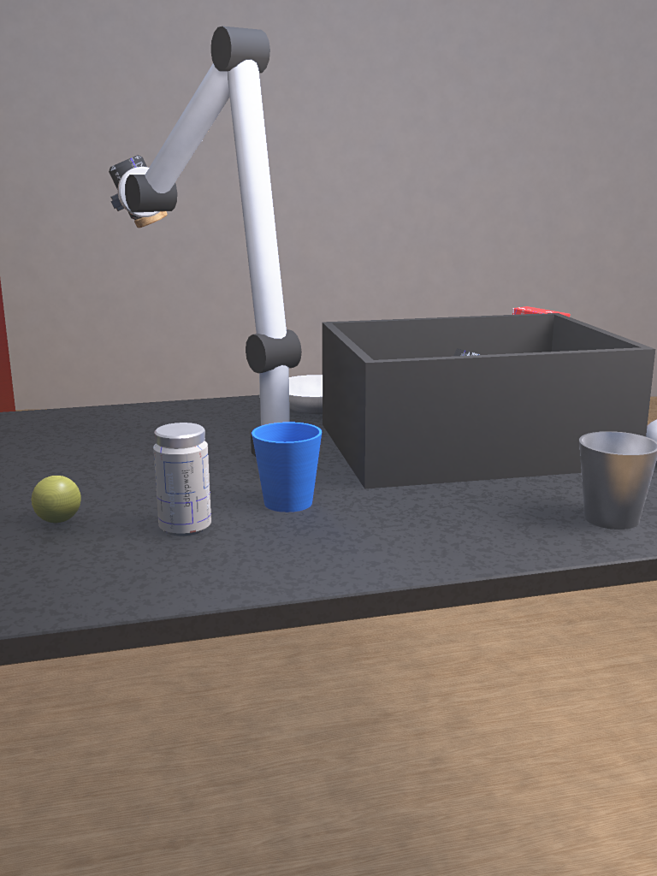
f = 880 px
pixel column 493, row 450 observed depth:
47 inches
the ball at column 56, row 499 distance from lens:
40 inches
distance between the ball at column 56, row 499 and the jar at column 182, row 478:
6 inches
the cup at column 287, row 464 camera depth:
42 inches
